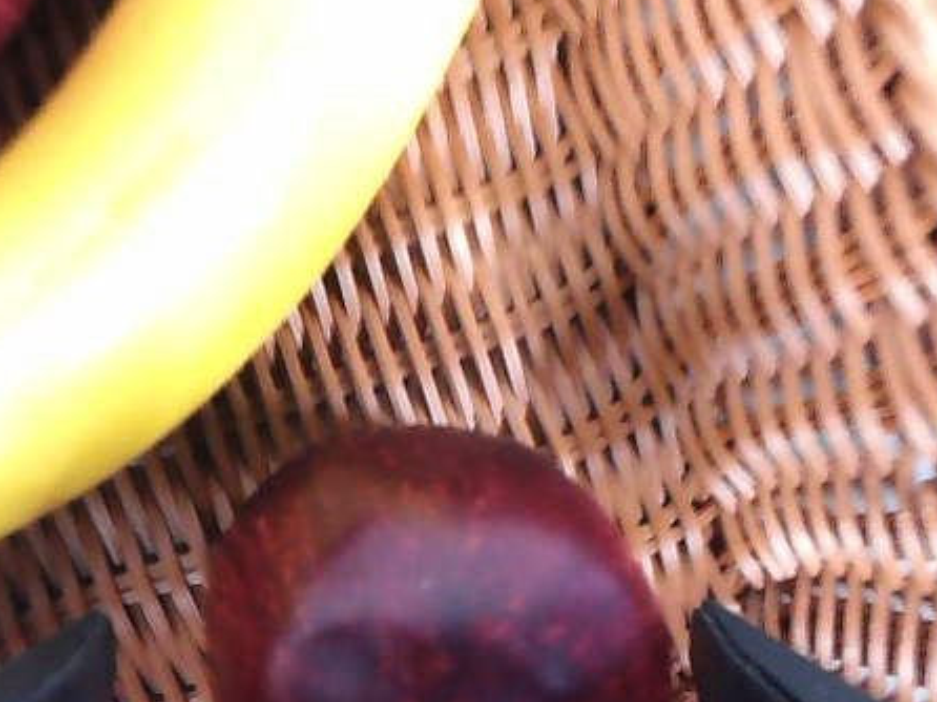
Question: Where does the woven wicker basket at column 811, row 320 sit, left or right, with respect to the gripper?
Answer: right

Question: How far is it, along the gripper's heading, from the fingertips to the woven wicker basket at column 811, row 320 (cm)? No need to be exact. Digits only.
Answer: 3

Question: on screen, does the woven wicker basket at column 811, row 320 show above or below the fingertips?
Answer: above

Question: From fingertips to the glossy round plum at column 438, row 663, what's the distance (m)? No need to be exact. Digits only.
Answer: 0.02

